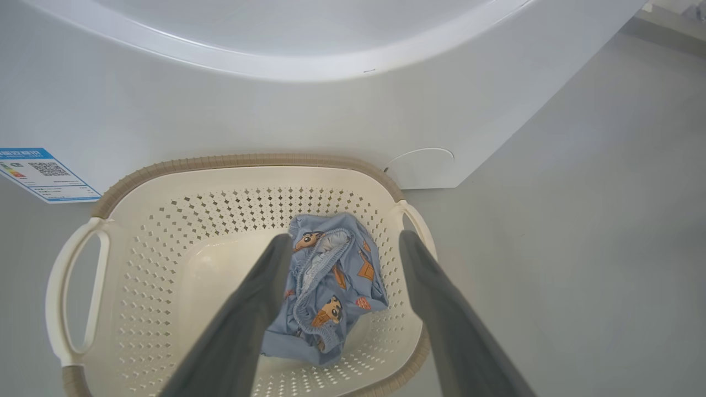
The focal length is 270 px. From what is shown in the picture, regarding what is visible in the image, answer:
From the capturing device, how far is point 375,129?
0.292 m

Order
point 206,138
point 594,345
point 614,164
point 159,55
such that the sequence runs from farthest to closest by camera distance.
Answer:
point 614,164
point 594,345
point 206,138
point 159,55

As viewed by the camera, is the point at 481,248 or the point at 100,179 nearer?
the point at 100,179

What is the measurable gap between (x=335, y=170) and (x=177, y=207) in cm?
17.7

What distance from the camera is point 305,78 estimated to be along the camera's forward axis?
22.6cm

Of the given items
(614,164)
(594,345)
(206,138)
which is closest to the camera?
(206,138)

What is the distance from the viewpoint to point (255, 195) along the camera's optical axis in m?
0.321

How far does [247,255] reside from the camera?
0.371m

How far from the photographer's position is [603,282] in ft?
1.498

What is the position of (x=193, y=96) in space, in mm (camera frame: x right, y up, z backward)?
(-128, 78, -220)

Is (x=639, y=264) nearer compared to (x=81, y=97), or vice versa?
(x=81, y=97)

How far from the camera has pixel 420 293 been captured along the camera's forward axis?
79 millimetres

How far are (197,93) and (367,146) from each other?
0.585ft

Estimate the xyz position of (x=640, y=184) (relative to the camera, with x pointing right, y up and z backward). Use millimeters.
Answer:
(685, 14, -607)

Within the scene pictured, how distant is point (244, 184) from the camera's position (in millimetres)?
301

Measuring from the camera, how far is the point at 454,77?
242 mm

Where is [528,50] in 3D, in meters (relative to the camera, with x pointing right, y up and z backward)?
(0.151, 0.120, -0.225)

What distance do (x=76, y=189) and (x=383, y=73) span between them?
0.355m

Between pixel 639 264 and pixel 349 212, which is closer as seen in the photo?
pixel 349 212

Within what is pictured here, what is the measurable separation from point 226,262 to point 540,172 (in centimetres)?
61.1

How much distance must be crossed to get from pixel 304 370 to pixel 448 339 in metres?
0.288

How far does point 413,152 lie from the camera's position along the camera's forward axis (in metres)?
0.345

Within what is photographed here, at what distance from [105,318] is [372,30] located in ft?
1.029
